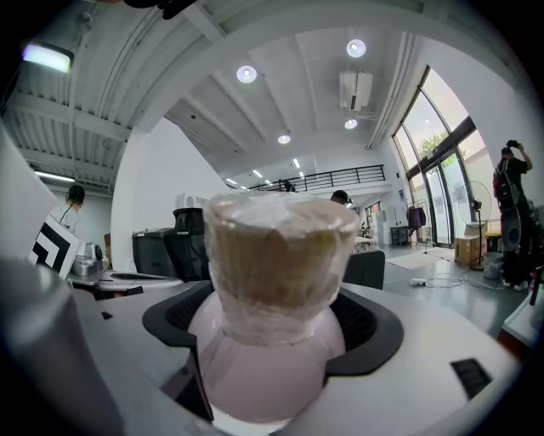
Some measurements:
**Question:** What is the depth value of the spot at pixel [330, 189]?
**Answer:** Estimated at 4.85 m.

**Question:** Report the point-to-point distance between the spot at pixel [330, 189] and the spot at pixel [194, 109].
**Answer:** Roughly 5.86 m.

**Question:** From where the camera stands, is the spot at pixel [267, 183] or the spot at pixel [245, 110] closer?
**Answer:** Pretty sure it's the spot at pixel [245, 110].

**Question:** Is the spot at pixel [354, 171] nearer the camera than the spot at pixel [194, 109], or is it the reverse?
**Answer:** The spot at pixel [194, 109], I think.

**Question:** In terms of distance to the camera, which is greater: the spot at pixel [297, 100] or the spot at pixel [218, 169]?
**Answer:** My answer is the spot at pixel [218, 169].

